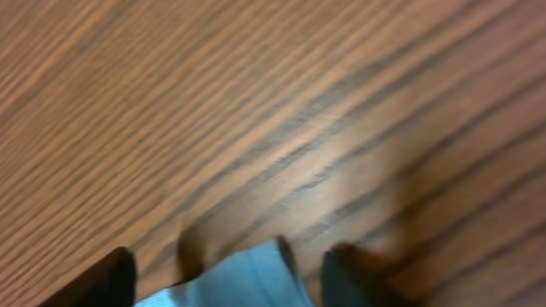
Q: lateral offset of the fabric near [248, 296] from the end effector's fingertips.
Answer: Should be 0.7 centimeters to the right.
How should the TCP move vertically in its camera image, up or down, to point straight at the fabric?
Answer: That's a move down.
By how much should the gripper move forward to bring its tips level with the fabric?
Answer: The fabric is 0.5 centimeters ahead.
